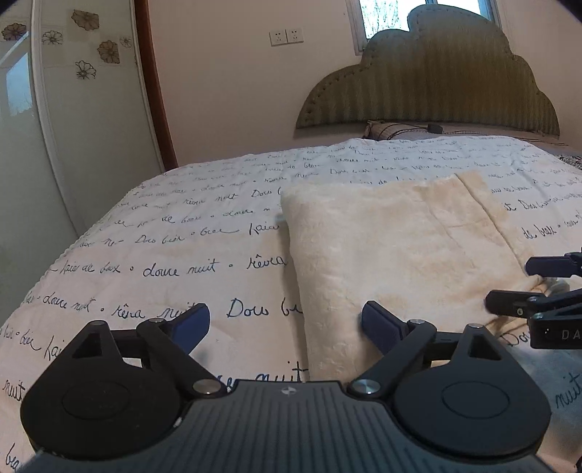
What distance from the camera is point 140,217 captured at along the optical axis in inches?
16.39

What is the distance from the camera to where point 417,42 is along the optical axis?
3.452ft

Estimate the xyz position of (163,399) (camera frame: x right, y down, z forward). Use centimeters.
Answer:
(-3.0, 3.7, 5.3)

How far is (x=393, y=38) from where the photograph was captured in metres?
1.06

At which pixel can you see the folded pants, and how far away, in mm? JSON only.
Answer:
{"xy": [393, 247], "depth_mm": 204}

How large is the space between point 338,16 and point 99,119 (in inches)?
50.85

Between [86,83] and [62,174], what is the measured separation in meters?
0.43

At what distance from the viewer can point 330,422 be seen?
0.05 metres

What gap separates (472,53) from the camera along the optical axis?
1027mm

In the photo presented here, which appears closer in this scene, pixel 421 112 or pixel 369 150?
pixel 369 150

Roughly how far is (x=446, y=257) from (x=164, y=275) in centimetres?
27.4

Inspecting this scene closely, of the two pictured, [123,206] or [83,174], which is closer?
[123,206]

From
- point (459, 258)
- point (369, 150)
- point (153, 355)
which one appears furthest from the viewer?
point (369, 150)

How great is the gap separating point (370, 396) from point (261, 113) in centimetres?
149.5

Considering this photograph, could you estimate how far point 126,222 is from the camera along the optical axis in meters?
0.40

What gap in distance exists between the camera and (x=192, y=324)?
0.12m

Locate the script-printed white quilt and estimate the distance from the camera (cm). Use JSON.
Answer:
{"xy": [164, 233], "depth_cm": 35.4}

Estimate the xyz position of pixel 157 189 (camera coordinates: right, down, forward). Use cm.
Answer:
(-28.6, -12.2, 54.1)

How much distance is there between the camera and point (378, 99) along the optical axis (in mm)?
1251
